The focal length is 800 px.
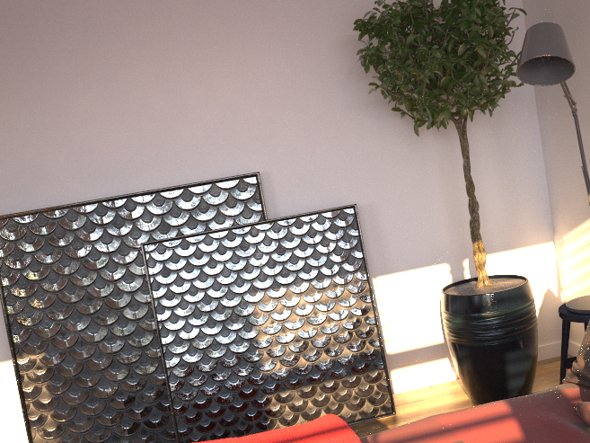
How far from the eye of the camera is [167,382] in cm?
365

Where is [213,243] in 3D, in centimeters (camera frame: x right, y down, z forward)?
(-38, 10, 372)

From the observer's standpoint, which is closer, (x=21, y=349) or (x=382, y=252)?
(x=21, y=349)

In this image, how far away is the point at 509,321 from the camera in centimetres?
353

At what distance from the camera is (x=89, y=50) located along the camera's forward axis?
3742 millimetres

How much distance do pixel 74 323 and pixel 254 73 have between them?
144 cm

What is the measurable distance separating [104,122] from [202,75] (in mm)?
509

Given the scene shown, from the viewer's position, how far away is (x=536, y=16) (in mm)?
3908

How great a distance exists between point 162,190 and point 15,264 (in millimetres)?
729

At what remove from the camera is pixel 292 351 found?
12.3 feet

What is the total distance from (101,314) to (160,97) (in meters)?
1.05

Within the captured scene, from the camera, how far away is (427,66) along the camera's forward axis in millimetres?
3280

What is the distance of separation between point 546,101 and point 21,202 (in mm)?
2596

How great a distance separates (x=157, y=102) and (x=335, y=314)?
1.31 meters

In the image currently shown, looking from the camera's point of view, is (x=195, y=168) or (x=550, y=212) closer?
(x=195, y=168)

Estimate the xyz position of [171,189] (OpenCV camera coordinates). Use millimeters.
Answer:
(-572, -151, 3751)

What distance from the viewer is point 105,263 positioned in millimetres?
3724

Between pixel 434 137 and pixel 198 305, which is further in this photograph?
pixel 434 137

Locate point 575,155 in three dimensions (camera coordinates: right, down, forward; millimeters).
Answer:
(1352, -321, 3768)

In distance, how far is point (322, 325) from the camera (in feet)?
12.3

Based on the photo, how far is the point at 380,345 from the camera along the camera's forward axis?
3.79m
